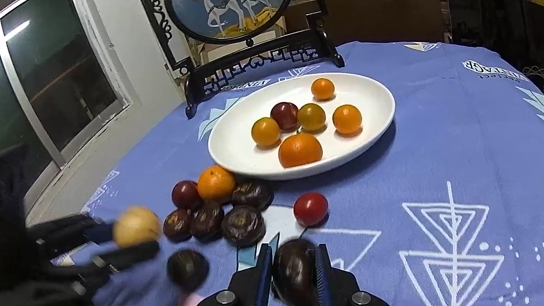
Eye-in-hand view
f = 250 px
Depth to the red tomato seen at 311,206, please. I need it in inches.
8.2 in
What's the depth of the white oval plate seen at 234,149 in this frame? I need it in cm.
32.7 cm
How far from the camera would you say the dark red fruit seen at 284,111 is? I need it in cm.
31.0 cm
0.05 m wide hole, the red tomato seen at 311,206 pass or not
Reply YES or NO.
YES
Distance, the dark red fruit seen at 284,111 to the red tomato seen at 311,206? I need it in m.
0.157 m
